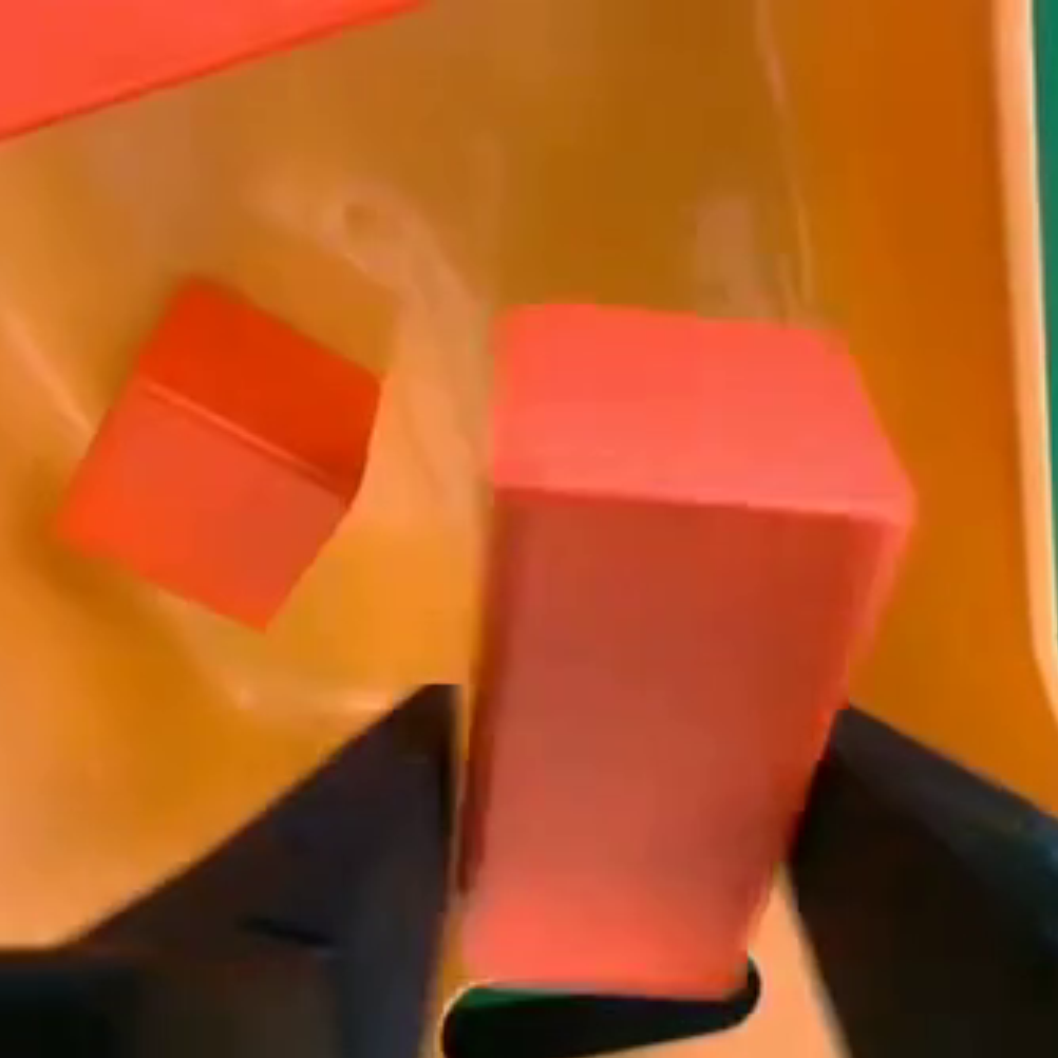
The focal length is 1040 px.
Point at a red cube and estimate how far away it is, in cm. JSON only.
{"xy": [220, 451], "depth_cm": 13.5}
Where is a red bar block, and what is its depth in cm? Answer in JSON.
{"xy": [657, 679], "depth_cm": 8.0}
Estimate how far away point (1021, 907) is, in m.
0.064
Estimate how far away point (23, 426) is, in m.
0.156
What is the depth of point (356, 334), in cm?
15.3
